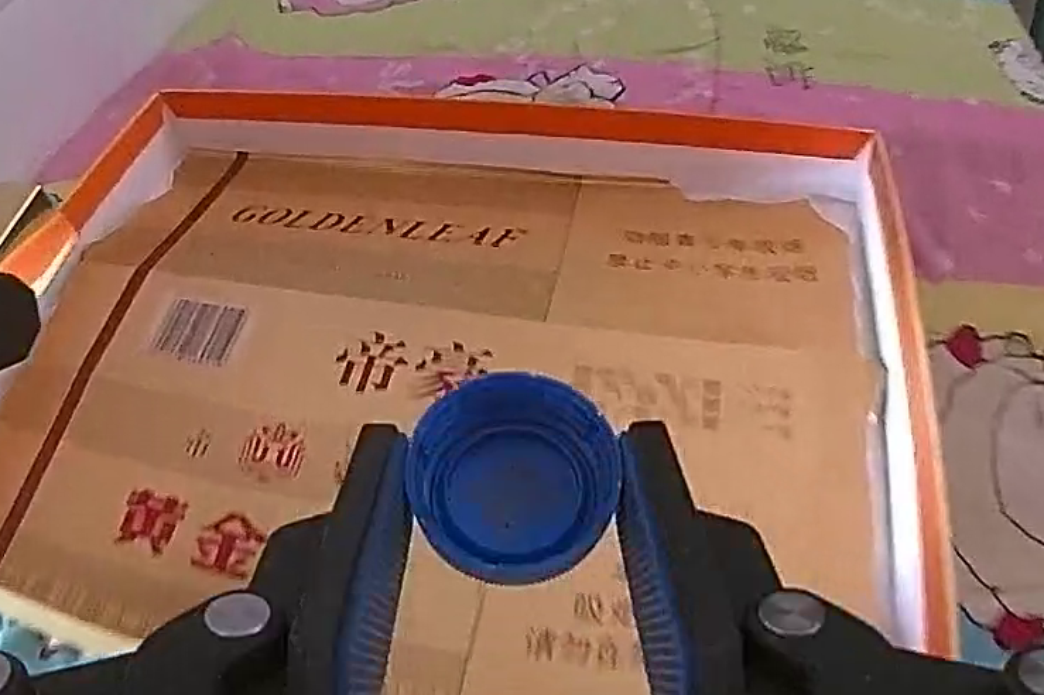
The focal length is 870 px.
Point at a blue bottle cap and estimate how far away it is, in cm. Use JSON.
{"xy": [514, 464], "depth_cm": 12.0}
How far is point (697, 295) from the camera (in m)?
0.285
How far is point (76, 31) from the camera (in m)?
0.410
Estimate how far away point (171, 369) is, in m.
0.269
